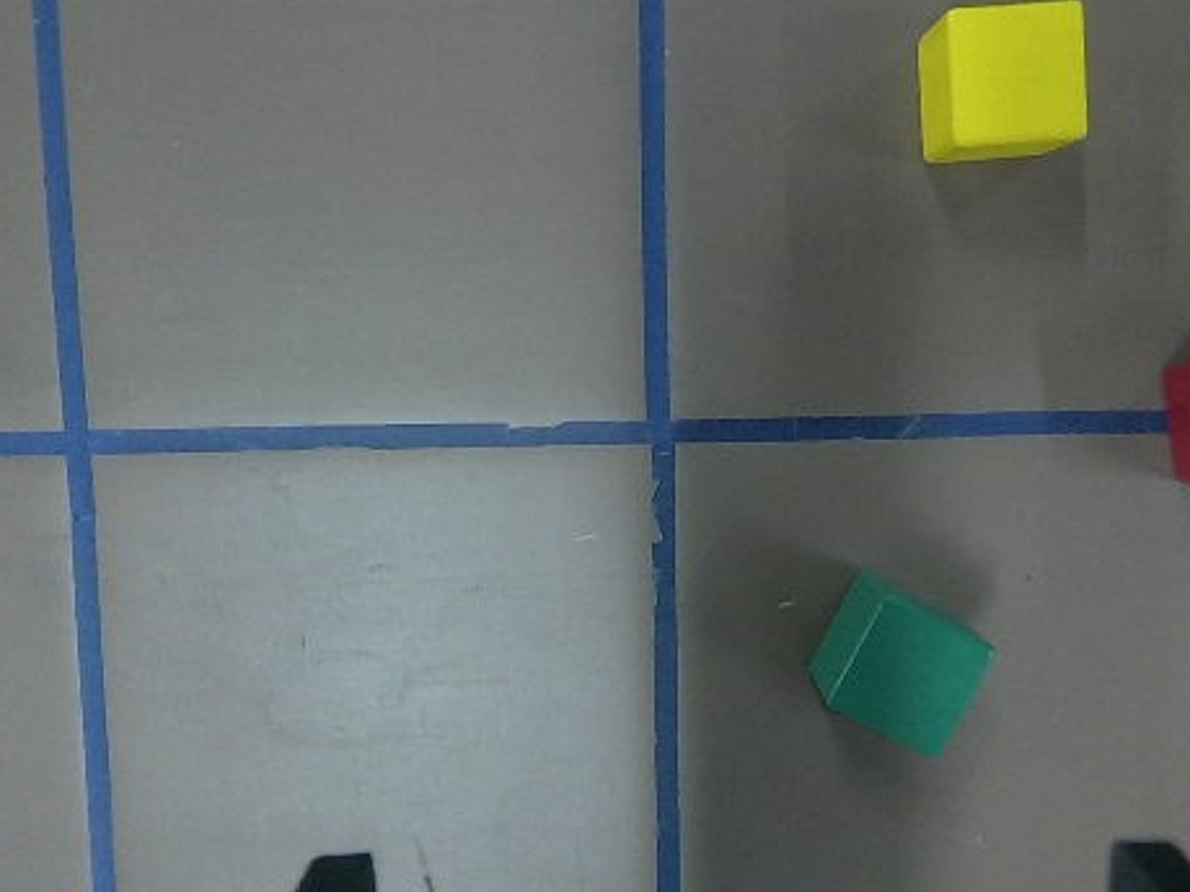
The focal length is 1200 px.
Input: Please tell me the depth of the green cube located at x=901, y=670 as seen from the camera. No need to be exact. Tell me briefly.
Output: The z-distance from the camera to the green cube located at x=901, y=670 is 46cm.
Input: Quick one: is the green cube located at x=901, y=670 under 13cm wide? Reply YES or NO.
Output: YES
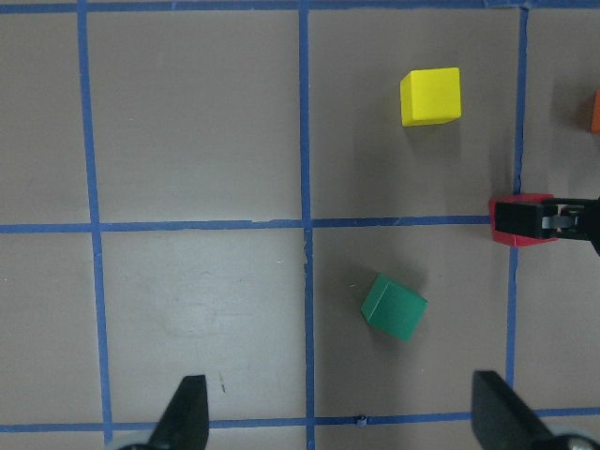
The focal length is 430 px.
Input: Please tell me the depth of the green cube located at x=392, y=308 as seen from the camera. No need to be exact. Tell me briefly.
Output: The z-distance from the camera to the green cube located at x=392, y=308 is 46cm.
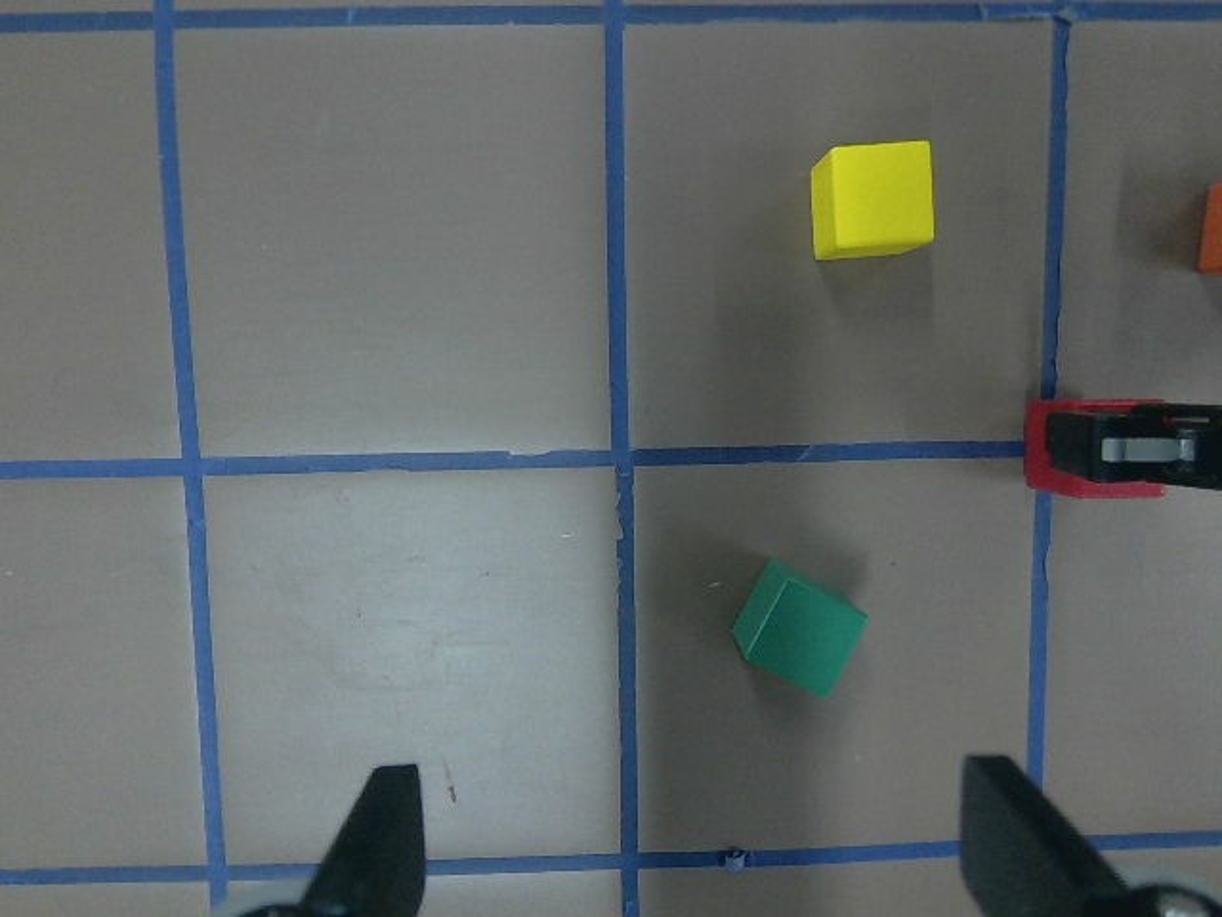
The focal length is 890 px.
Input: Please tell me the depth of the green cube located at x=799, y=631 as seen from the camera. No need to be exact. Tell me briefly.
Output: The z-distance from the camera to the green cube located at x=799, y=631 is 46cm.
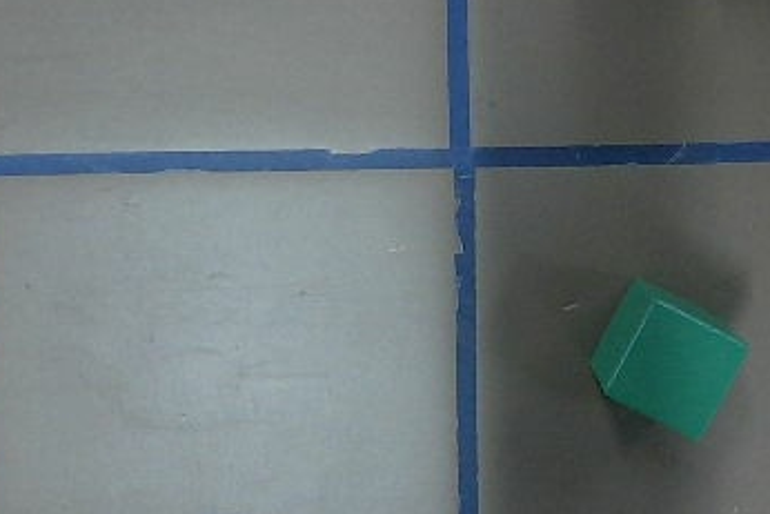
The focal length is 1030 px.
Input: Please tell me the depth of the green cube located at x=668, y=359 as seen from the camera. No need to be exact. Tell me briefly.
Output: The z-distance from the camera to the green cube located at x=668, y=359 is 46cm.
